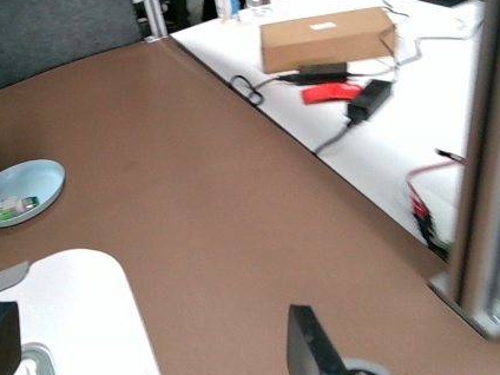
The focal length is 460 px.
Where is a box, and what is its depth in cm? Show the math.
Position in the image: (353, 34)
Endpoints: (261, 49), (394, 29)
Size in pixels = sqrt((394 - 261)^2 + (49 - 29)^2) = 134 px
Real size ≈ 29.6 cm
Depth = focal length * real size / size in pixels = 460 * 29.6 / 134 = 101.6 cm
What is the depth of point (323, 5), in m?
1.407
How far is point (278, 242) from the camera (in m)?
0.630
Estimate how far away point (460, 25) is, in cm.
109.0
